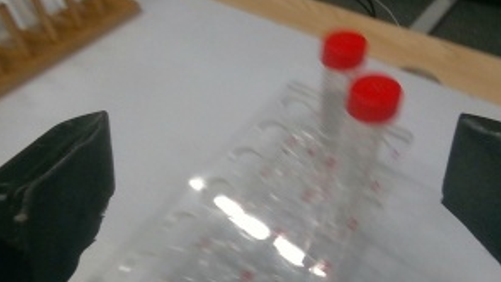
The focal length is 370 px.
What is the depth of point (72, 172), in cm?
7.1
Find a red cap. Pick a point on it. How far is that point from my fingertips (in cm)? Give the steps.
Where the fingertips would meet: at (269, 129), depth ≈ 11.2 cm
Red cap: at (374, 94), depth ≈ 14.2 cm
Forward = object depth − fingertip depth = 14.2 − 11.2 = 3.0 cm
Right of the fingertips ≈ 4.3 cm
Down from the fingertips ≈ -1.2 cm
Total distance = √(forward² + right² + down²) = √(3.0² + 4.3² + (-1.2)²) = 5.4 cm
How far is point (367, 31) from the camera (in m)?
0.423
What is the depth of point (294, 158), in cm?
19.5
